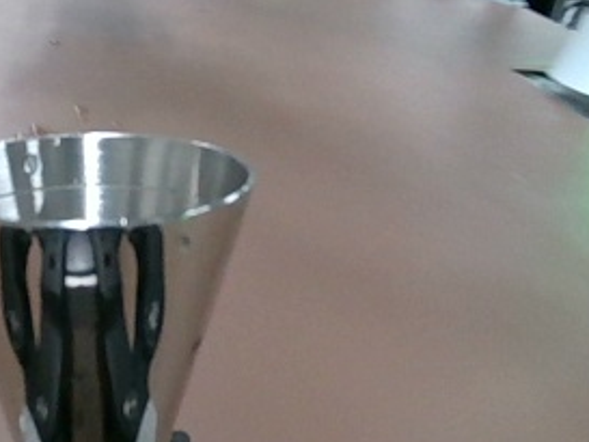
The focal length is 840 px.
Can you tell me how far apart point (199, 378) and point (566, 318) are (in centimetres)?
21.8

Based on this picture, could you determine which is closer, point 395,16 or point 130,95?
point 130,95

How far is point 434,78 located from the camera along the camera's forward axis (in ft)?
2.964

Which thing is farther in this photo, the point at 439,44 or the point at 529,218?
the point at 439,44

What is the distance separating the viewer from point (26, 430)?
0.112 meters

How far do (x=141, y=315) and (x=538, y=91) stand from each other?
0.909 metres

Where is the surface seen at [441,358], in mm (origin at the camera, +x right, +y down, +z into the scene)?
(63, 61, 393)

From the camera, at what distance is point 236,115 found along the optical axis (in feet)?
2.095

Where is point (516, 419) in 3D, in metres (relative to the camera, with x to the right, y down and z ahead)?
(0.088, 0.080, 0.364)

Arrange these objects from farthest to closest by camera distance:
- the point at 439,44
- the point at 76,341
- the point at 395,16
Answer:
the point at 395,16 > the point at 439,44 > the point at 76,341

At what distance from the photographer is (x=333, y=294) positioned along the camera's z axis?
42.2 centimetres

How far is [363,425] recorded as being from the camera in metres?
0.333

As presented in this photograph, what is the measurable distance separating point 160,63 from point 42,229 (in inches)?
25.80

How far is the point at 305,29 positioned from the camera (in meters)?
1.005

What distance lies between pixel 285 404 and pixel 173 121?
31.1cm

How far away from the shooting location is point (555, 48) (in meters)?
1.237

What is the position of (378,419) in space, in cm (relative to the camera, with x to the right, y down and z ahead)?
(3.1, 7.6, 33.8)

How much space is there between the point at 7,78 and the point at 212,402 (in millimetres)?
376

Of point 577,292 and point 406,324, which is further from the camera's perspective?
point 577,292

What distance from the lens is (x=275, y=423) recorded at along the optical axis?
32.0 centimetres

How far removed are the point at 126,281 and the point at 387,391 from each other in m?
0.273

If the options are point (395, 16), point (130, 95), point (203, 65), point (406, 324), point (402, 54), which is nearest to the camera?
point (406, 324)

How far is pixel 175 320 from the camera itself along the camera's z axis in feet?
0.350
